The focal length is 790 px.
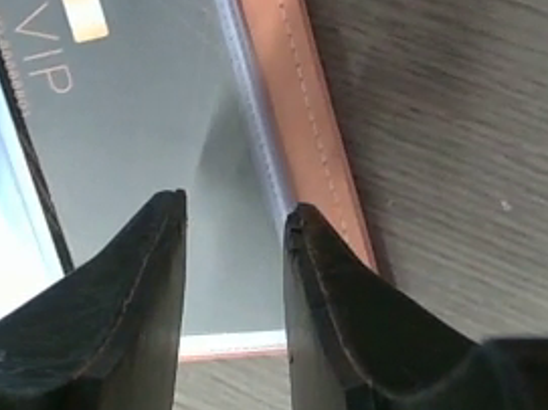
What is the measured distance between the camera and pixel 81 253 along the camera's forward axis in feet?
0.60

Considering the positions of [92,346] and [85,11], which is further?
[85,11]

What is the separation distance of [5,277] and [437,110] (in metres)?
0.11

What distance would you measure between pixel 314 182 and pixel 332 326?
3.02 inches

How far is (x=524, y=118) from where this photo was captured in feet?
0.48

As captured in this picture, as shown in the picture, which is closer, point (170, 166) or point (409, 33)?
point (409, 33)

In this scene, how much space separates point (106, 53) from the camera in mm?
163

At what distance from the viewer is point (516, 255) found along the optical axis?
6.25 inches

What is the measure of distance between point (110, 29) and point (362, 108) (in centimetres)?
5.4

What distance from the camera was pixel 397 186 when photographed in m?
0.16

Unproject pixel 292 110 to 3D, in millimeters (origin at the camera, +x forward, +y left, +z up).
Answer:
(157, -4, 19)

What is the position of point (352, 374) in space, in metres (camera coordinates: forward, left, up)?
(0.069, -0.007, -0.014)

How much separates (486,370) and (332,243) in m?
0.08

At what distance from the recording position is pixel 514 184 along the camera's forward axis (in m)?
0.15

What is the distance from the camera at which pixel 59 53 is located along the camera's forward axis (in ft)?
0.54

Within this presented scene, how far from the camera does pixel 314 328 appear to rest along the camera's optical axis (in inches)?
3.47

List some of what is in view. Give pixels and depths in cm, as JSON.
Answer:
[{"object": "holder", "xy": [304, 71], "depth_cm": 15.2}, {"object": "dark card", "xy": [132, 122], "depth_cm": 16.8}]

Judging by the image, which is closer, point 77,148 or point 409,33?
point 409,33
